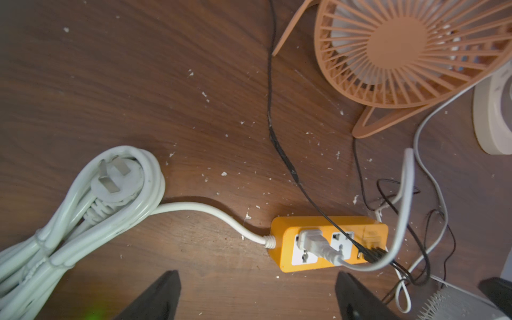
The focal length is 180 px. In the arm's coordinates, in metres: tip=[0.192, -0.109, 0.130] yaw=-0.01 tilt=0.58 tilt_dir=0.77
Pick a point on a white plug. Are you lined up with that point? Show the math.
White plug: at (312, 243)
Where the gripper would land: (214, 212)
Gap right in the picture ≈ 0.087 m
Gap up in the picture ≈ -0.027 m
Picture right, in the arm's axes = (cos(yaw), sin(yaw)) = (cos(-0.01), sin(-0.01)) = (1.000, -0.010)
Picture up, in the arm's axes = (-sin(yaw), cos(yaw)) = (0.010, 1.000)
Move = gap right × picture right + gap up × picture up = 0.087 × (1.000, -0.010) + (-0.027) × (0.010, 1.000) = (0.087, -0.028) m
Target = tip + move = (0.192, -0.109) + (0.087, -0.028) = (0.279, -0.137) m
Length of the move = √(0.087² + (-0.028)²) = 0.091 m
Lined up (within 0.02 m)? 0.091 ≥ 0.02, so no
